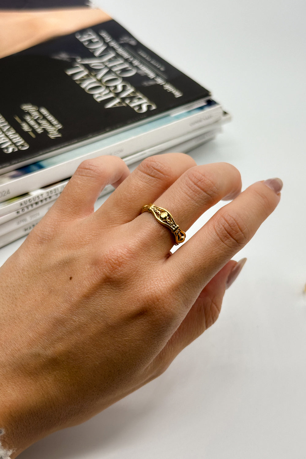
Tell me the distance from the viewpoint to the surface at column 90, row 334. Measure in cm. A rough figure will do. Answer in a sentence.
Relative to the camera, the surface at column 90, row 334 sits at a depth of 22 centimetres.
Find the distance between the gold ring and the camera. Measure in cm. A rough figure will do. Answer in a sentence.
The distance between the lens and the gold ring is 23 centimetres.
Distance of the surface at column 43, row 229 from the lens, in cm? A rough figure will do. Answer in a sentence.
From the viewpoint of this photo, the surface at column 43, row 229 is 25 centimetres away.
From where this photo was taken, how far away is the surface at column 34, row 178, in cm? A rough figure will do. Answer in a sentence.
The surface at column 34, row 178 lies at roughly 28 centimetres from the camera.
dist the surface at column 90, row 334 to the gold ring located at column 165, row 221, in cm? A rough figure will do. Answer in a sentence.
distance from the surface at column 90, row 334 to the gold ring located at column 165, row 221 is roughly 5 centimetres
